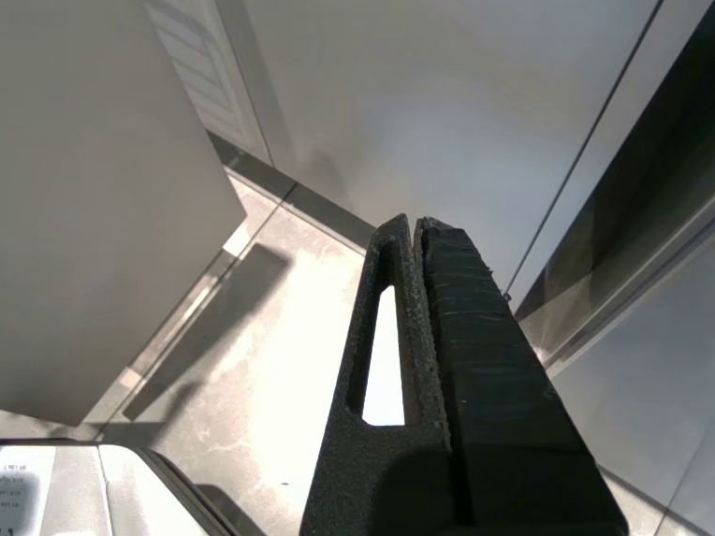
quick q: the spot at pixel (299, 282) farther from cam than the spot at pixel (34, 241)? Yes or no?

Yes.

the depth at the spot at pixel (474, 210)?

Approx. 20.9 in.

Can you see whether the spot at pixel (534, 115) or the spot at pixel (457, 185) is farther from the camera?

The spot at pixel (457, 185).

What depth does the camera see the spot at pixel (11, 98) at?

Approx. 14.0 in.

Camera distance of the spot at pixel (647, 41)?

Approx. 11.2 in.

How far apart, point to point, are the spot at pixel (647, 41) and the spot at pixel (34, 241)?

Approx. 16.1 in.

